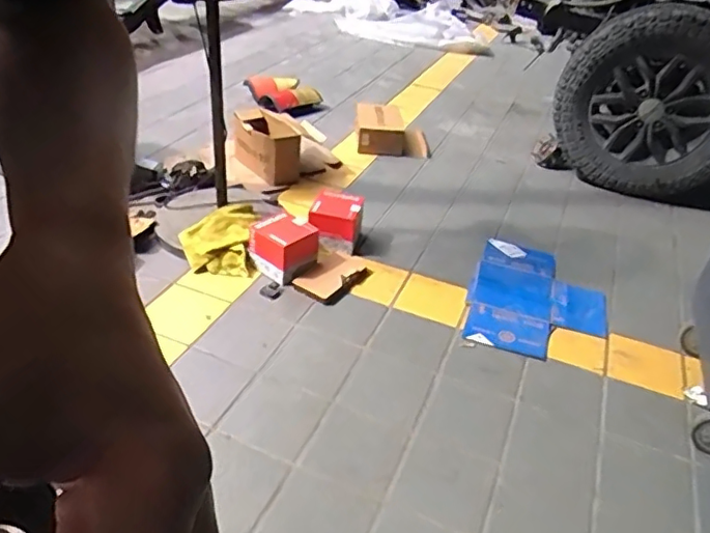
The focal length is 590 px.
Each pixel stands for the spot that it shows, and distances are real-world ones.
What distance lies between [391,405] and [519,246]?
886 mm

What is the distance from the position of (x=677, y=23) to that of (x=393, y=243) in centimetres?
123.0

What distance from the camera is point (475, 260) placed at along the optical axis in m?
1.91

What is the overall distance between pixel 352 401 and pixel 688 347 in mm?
936

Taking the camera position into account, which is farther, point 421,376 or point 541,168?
point 541,168

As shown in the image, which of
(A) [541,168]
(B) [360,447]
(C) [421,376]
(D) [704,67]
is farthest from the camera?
(A) [541,168]

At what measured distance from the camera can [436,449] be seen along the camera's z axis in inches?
53.04

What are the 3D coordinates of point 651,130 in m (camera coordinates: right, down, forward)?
(1.079, -0.496, 2.151)

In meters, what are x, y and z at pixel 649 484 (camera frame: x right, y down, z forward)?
(0.628, 0.465, 1.260)

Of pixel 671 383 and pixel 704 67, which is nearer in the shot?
pixel 671 383

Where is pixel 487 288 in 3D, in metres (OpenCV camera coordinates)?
(0.404, 0.068, 1.797)

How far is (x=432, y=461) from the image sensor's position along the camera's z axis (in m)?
1.32

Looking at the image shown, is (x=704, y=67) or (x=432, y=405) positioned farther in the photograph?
(x=704, y=67)

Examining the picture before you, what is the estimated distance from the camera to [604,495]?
1.24 m

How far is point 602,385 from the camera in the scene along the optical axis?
149.9 centimetres

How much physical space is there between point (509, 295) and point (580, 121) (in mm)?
949

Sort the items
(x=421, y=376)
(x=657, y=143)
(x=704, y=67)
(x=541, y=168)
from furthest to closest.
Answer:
(x=541, y=168) > (x=657, y=143) > (x=704, y=67) > (x=421, y=376)

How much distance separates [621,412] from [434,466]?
496 mm

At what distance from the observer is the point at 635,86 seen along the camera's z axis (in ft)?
7.08

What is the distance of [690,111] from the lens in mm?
2034

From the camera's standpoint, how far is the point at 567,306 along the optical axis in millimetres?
1781

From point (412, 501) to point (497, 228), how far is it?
44.79 inches

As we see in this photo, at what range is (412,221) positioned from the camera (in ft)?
7.04
